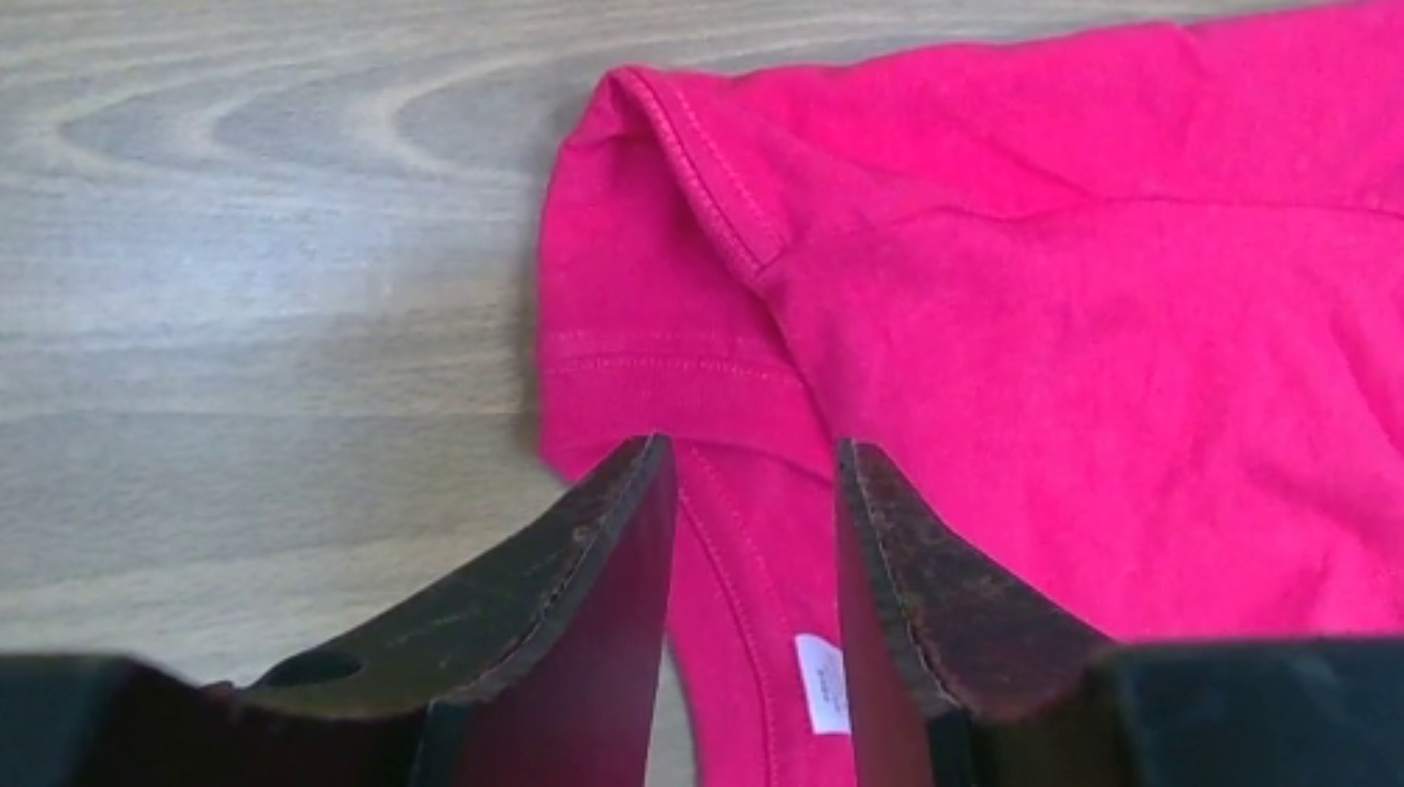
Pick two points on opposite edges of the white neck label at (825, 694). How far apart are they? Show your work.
True span ≈ 2.4 cm
Endpoints: (816, 637), (832, 734)
Span in pixels = sqrt((832 - 816)^2 + (734 - 637)^2) = 98 px
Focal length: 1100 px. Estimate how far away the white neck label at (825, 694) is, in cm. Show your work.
Distance = focal length * true span / span in pixels = 1100 * 2.4 / 98 = 26.9 cm
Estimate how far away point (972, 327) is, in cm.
26.1
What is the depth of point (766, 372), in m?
0.25
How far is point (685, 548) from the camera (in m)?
0.25
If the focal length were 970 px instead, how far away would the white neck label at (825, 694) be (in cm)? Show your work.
Distance = focal length * true span / span in pixels = 970 * 2.4 / 98 = 23.8 cm
